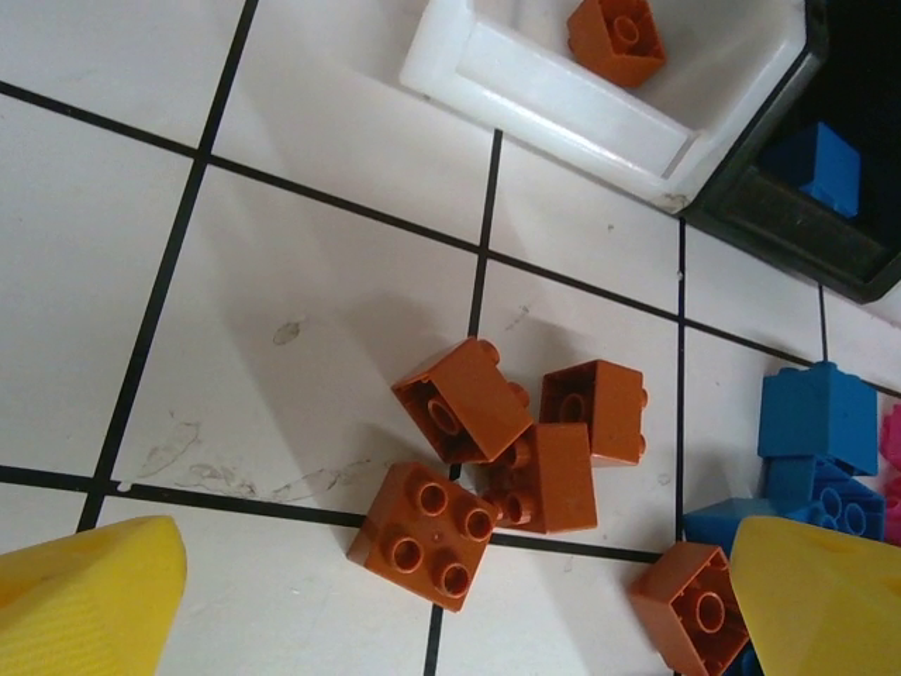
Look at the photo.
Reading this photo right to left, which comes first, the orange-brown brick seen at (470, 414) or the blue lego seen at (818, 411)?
the blue lego

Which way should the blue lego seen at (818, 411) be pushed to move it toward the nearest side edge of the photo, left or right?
right

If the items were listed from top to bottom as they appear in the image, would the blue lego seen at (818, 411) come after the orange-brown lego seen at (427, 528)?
no

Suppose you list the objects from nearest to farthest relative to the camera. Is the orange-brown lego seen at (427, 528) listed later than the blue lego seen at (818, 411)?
no

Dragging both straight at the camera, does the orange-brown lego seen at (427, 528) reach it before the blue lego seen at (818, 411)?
yes

